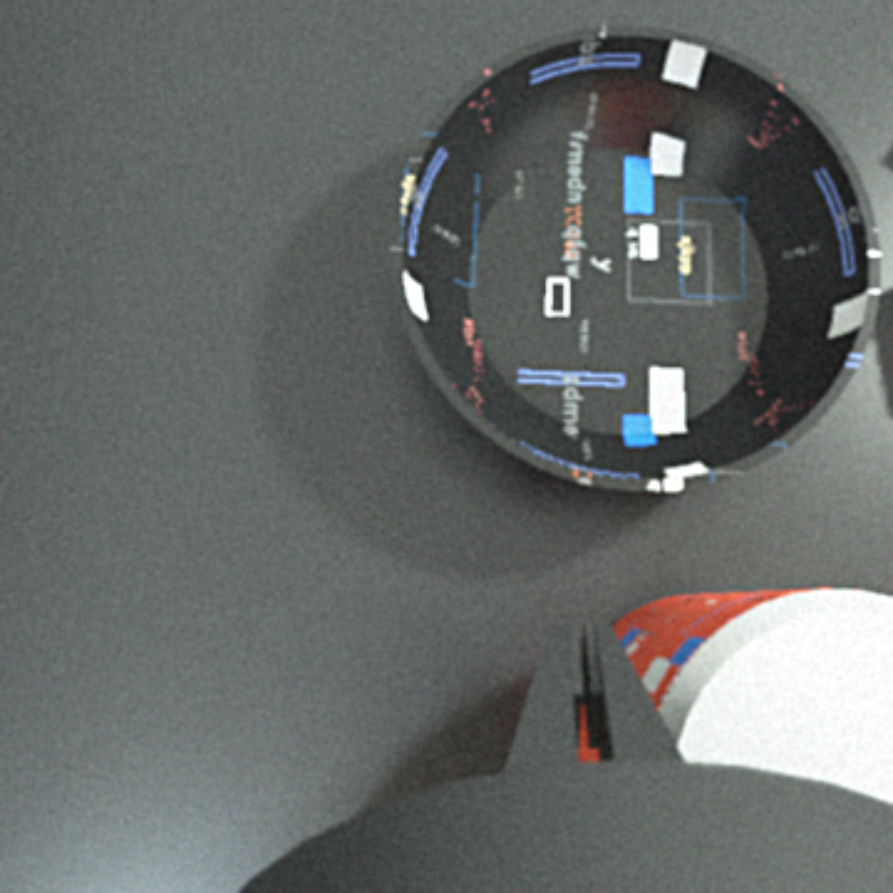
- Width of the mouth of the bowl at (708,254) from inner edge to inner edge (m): 0.13
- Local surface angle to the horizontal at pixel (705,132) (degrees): 51
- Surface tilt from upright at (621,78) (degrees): 29
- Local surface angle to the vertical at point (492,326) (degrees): 90
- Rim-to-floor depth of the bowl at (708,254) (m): 0.03
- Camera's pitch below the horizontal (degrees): 79
